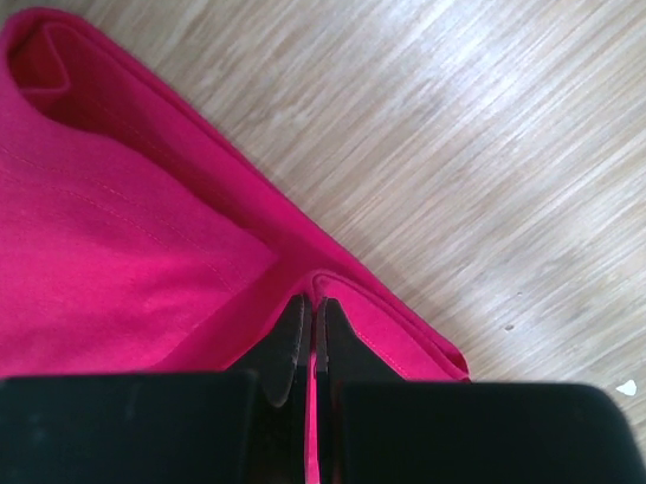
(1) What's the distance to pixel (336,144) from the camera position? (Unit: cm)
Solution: 16 centimetres.
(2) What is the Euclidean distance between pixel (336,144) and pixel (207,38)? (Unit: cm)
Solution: 5 centimetres.
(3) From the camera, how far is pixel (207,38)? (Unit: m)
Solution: 0.14 metres.
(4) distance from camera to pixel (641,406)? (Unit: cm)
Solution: 25 centimetres.
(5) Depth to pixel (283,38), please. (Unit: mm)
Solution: 139 millimetres.
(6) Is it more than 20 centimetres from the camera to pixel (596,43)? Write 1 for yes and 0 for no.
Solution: 0
